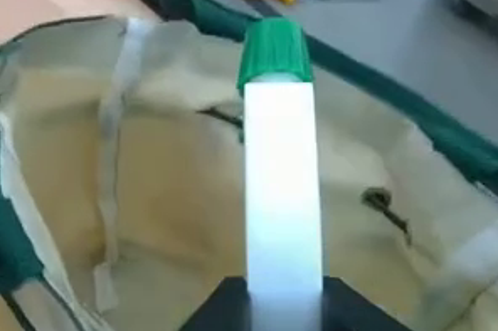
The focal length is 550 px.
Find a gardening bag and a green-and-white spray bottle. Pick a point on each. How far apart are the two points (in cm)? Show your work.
Gardening bag: pixel (105, 187), depth ≈ 23.3 cm
Green-and-white spray bottle: pixel (276, 220), depth ≈ 10.1 cm
Gap in the image plane ≈ 6.1 cm
Depth gap = 23.3 − 10.1 = 13.2 cm
Distance = √(gap in the image plane² + depth gap²) = √(6.1² + 13.2²) = 14.5 cm
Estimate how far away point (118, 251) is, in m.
0.265
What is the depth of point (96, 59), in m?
0.191
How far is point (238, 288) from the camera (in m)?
0.100
